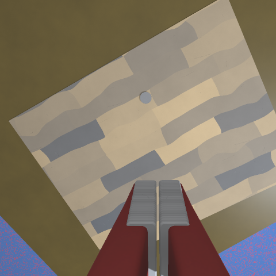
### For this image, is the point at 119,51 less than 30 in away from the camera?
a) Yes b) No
a)

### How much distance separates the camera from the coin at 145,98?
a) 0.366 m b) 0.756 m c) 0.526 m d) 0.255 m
a)

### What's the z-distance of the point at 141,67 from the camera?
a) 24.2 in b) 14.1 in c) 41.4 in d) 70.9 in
b)

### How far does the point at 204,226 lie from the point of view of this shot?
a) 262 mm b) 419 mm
b)

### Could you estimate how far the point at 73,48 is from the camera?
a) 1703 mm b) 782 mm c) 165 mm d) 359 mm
d)

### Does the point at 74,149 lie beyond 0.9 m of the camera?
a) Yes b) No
b)

